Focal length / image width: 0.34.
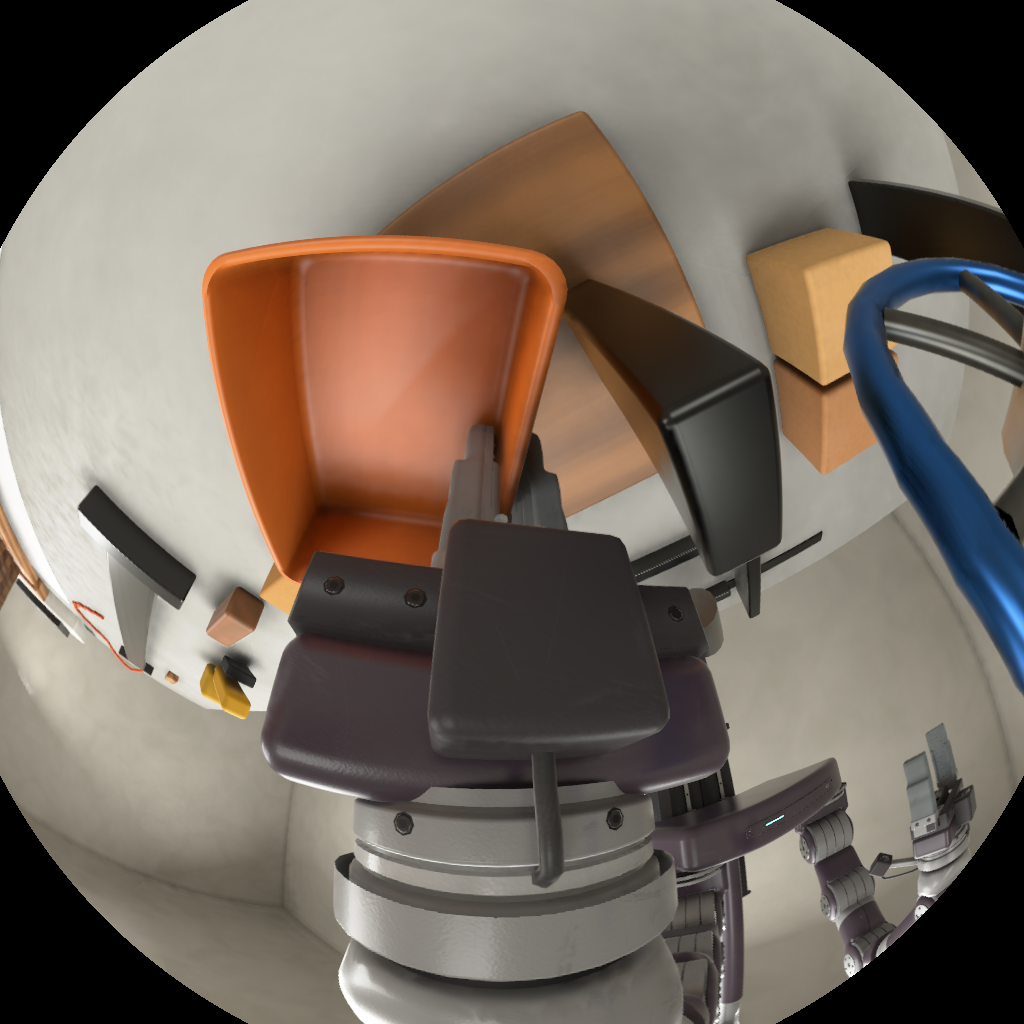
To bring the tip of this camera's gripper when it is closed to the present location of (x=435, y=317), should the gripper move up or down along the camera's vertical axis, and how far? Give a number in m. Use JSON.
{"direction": "up", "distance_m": 0.046}

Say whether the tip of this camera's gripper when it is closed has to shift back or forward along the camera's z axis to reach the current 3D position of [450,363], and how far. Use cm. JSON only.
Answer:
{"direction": "back", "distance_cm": 3.0}

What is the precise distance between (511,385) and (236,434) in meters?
0.10

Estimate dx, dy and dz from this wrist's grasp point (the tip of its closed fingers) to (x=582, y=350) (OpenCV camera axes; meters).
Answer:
(0.043, -0.059, 0.012)

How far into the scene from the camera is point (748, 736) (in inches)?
44.24

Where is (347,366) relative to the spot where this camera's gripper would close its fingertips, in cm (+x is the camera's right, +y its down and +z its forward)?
(-6.2, -3.4, -3.3)

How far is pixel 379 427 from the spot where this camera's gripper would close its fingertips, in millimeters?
56

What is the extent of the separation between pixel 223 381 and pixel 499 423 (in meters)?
0.11

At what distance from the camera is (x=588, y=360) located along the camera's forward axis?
0.17 metres

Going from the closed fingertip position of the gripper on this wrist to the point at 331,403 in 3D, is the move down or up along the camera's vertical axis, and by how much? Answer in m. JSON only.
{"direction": "up", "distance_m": 0.022}

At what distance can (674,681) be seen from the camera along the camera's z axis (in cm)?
6.2

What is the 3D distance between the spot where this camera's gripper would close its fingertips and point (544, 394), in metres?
0.06

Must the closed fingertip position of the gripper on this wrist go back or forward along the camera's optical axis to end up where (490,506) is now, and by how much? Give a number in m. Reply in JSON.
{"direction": "back", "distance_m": 0.048}

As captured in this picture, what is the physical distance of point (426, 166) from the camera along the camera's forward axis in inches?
4.43

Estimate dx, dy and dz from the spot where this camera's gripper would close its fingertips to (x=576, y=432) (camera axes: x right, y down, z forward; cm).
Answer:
(4.4, -2.2, 4.7)

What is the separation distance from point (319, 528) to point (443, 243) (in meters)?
0.15

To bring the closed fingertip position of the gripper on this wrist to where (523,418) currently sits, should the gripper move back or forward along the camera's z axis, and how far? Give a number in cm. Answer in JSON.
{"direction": "back", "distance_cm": 6.7}

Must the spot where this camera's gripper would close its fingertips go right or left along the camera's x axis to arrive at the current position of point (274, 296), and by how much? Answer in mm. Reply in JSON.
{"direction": "left", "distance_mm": 79}

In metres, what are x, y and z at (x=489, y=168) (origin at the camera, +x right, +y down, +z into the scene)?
(-0.010, -0.156, 0.102)

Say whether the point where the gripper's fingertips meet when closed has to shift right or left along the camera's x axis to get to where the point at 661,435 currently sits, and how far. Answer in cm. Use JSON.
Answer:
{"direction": "right", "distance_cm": 3.1}
